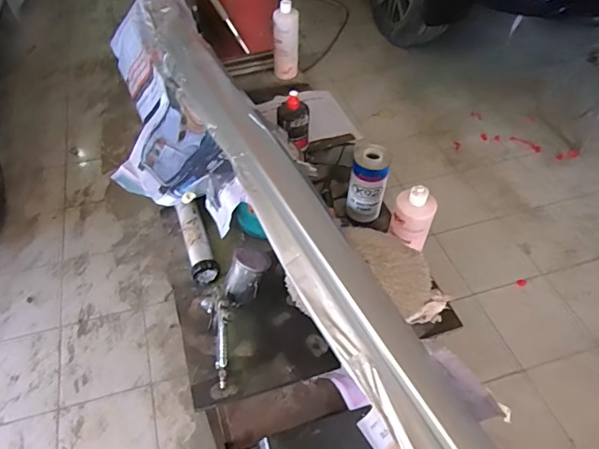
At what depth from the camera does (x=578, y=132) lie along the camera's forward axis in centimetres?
251.4

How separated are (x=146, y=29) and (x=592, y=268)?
1913 mm

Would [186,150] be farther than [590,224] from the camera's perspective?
No

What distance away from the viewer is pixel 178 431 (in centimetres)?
143.9

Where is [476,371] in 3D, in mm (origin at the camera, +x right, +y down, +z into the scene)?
(582, 484, 1537)

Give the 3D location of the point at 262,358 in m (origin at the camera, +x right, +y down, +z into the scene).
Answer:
(-0.079, 0.281, 0.945)

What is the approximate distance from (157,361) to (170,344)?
0.237ft

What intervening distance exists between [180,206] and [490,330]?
1.22 meters

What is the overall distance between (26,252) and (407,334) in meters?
1.82

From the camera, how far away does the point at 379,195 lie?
110.1 cm

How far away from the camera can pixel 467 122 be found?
2.54 meters

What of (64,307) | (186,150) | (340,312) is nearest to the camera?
(340,312)

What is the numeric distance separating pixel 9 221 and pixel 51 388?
0.92m

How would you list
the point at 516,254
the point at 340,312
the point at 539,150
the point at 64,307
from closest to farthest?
the point at 340,312 → the point at 64,307 → the point at 516,254 → the point at 539,150

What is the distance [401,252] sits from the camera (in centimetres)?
85.3

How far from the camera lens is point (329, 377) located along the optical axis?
117.0 centimetres

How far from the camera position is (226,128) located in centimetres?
103.0

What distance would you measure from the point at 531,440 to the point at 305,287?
3.468ft

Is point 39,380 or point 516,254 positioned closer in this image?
point 39,380

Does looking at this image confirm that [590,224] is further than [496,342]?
Yes

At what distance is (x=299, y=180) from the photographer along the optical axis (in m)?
0.90

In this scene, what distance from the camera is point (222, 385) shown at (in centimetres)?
88.3

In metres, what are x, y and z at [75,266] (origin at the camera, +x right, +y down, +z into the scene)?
(-0.969, 0.179, 1.871)
